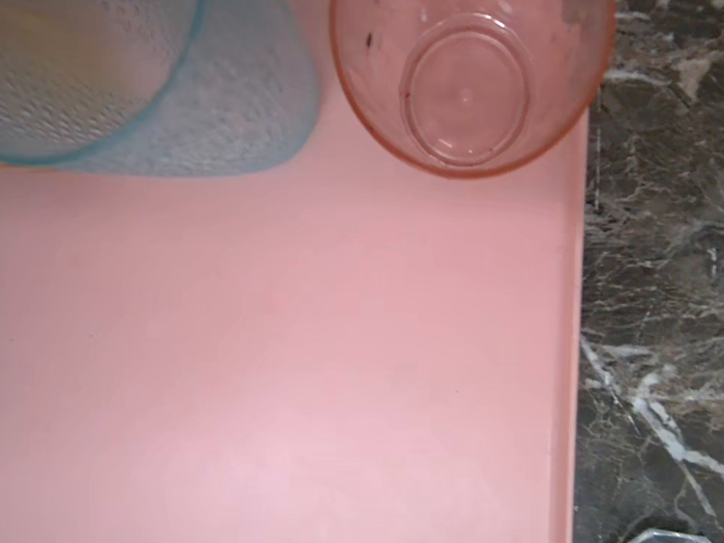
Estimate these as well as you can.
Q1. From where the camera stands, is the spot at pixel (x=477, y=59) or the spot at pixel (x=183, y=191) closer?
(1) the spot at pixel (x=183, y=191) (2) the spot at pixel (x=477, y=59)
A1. 2

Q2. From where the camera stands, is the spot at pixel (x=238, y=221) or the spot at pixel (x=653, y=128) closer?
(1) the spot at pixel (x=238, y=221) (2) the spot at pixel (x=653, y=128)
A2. 2

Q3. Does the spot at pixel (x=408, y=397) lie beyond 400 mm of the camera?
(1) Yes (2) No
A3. 2

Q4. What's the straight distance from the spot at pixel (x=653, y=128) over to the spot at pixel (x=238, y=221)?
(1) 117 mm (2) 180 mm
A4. 2

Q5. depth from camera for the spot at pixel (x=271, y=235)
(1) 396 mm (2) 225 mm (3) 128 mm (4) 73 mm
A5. 2

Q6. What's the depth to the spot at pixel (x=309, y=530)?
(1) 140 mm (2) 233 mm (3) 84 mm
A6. 2

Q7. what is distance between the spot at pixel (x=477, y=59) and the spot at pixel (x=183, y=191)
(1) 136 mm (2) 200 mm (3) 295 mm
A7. 1

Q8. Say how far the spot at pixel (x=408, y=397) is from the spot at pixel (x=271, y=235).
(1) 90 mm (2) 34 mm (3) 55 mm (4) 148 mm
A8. 1

